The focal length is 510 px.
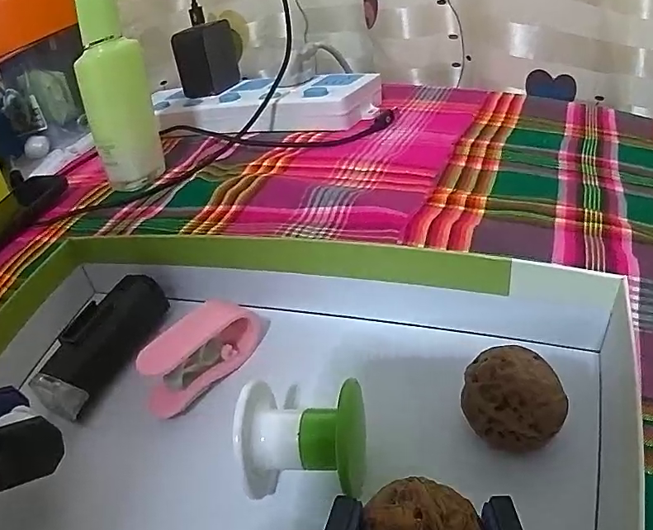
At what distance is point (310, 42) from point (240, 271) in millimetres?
422

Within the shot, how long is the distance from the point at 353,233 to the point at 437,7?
0.303 metres

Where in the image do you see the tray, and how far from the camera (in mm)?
(619,409), 118 mm

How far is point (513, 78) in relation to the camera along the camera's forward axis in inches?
16.63

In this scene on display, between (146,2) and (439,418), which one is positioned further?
(146,2)

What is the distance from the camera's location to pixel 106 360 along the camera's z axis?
0.608 ft

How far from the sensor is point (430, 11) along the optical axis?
431mm

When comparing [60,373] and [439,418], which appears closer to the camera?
[439,418]

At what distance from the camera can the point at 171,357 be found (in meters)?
0.161

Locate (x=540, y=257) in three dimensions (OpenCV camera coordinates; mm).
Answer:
(93, -6, 210)

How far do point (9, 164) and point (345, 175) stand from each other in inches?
17.38

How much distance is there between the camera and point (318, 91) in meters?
0.375

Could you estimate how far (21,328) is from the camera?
8.04 inches

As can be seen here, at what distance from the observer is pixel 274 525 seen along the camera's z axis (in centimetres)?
13.1

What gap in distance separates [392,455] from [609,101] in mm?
413

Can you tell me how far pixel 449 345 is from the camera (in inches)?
6.84

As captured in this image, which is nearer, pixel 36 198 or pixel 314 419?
pixel 314 419

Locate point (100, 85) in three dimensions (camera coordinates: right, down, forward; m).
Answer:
(-0.157, -0.130, 0.312)
